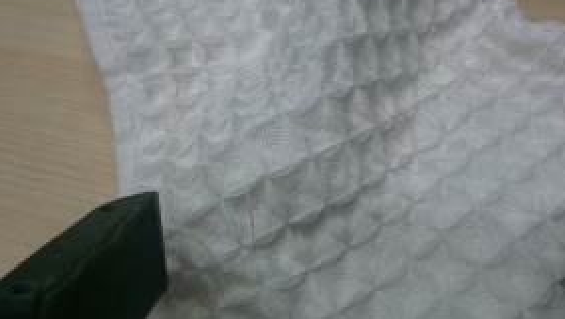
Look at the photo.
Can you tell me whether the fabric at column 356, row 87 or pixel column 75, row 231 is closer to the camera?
pixel column 75, row 231
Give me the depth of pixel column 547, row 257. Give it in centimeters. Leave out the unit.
9.2
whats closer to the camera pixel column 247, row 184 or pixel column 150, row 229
pixel column 150, row 229
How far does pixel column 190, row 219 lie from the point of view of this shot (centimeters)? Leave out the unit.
10.4
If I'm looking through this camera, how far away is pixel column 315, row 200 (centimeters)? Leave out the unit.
10.3
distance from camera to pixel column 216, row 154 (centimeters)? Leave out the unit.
10.9
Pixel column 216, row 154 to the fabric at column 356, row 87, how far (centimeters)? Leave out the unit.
3.9
